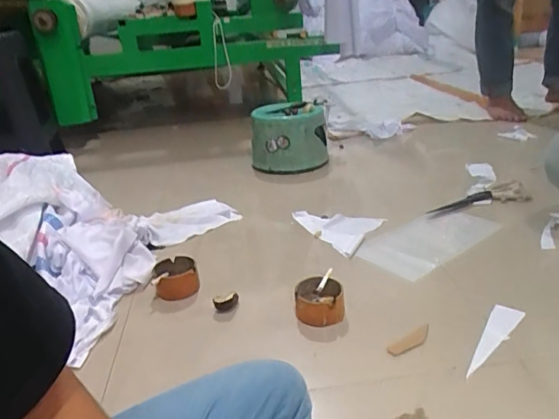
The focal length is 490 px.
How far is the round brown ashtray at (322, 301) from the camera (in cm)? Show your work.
Opposite edges: (319, 275), (319, 327)
Actual span: about 8.8 cm
Span in the image = 327 - 275 = 52 px
Depth = focal length * actual span / span in the image = 490 * 8.8 / 52 = 82.9 cm
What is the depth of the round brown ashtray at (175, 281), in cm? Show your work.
Opposite edges: (151, 281), (199, 281)
Actual span: about 9.3 cm
Span in the image = 199 - 151 = 48 px
Depth = focal length * actual span / span in the image = 490 * 9.3 / 48 = 94.9 cm
